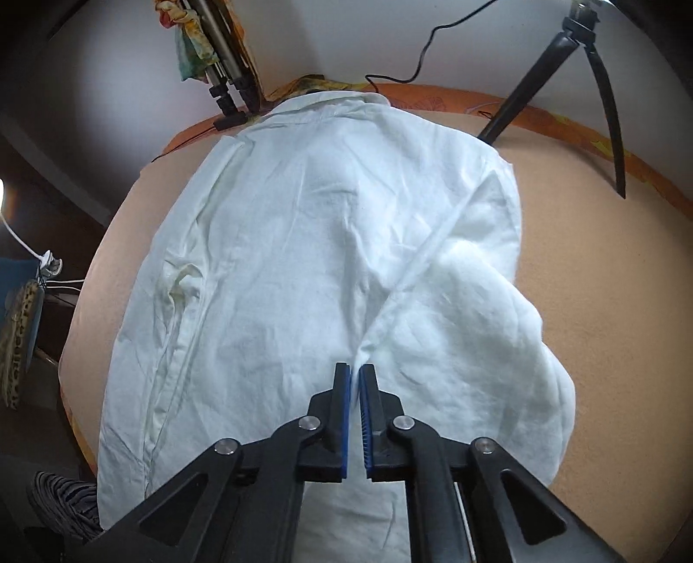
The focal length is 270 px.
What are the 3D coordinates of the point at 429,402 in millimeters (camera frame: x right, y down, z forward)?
(42, 55, 126)

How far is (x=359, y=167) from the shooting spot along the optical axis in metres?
0.199

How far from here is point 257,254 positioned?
198 mm

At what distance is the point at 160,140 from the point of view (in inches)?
19.39

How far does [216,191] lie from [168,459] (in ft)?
0.868

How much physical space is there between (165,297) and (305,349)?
151mm

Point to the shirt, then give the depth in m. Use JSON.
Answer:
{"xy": [303, 243], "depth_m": 0.189}

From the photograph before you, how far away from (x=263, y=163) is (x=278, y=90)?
0.207 m

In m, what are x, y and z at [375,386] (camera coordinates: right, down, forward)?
(0.011, 0.035, 0.099)

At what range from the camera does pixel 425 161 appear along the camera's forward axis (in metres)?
0.192

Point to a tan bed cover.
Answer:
(607, 269)

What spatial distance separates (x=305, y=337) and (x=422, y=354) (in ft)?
0.233

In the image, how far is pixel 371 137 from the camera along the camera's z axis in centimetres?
21.4

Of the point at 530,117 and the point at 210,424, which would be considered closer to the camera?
the point at 210,424

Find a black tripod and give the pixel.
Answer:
[545, 66]

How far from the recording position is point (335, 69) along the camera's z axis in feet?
0.922

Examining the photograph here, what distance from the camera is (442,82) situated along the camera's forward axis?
0.254 meters

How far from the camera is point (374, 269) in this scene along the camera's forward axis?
16.0 centimetres

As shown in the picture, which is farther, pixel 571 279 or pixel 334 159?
pixel 334 159

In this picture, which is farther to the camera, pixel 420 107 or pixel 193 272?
pixel 420 107
